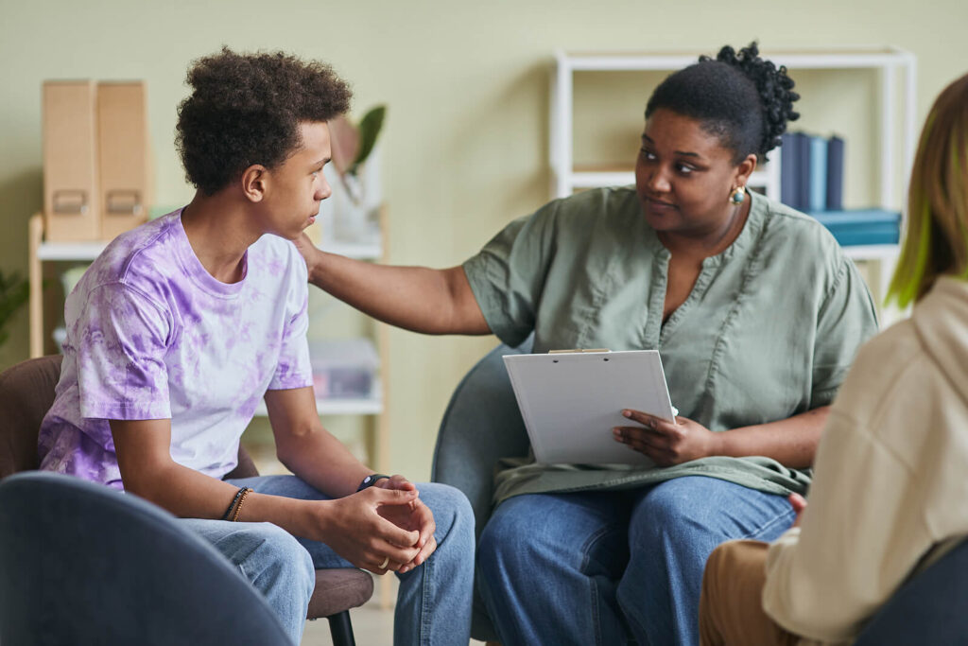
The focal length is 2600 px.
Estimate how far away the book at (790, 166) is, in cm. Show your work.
Endpoints: (789, 132), (789, 206)
Physical size ~ 15.0 cm
Size in the image = 206 - 132 = 74 px
Distance from the camera = focal length * physical size / size in the image = 2600 * 15.0 / 74 = 527.0 cm
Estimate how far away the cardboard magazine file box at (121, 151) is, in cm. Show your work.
Endpoints: (119, 81), (126, 231)
Physical size ~ 29.2 cm
Size in the image = sqrt((126 - 119)**2 + (231 - 81)**2) = 150 px
Distance from the camera = focal length * physical size / size in the image = 2600 * 29.2 / 150 = 506.1 cm
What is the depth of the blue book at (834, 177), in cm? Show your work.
Endpoints: (836, 135), (834, 210)
Physical size ~ 15.4 cm
Size in the image = sqrt((836 - 834)**2 + (210 - 135)**2) = 75 px
Distance from the camera = focal length * physical size / size in the image = 2600 * 15.4 / 75 = 533.9 cm
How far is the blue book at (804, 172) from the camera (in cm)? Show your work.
Endpoints: (803, 132), (802, 211)
Physical size ~ 16.0 cm
Size in the image = sqrt((803 - 802)**2 + (211 - 132)**2) = 79 px
Distance from the camera = focal length * physical size / size in the image = 2600 * 16.0 / 79 = 526.6 cm
